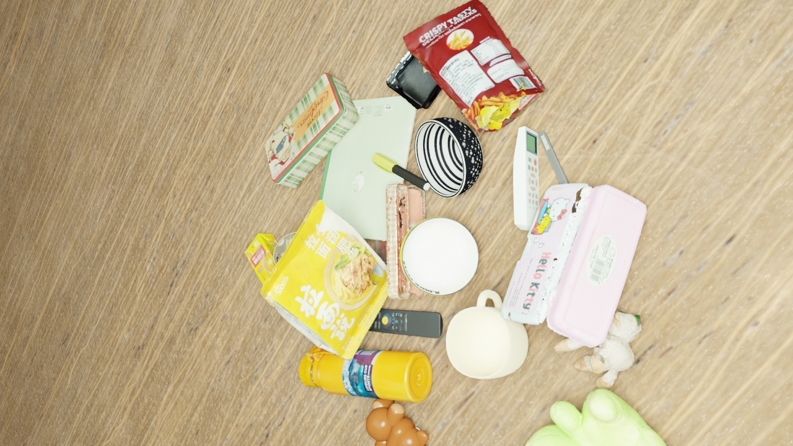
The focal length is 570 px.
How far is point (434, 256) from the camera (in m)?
0.83
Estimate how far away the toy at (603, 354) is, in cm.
71.8
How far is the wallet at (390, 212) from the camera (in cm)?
95.2
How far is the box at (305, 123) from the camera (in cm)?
105.0
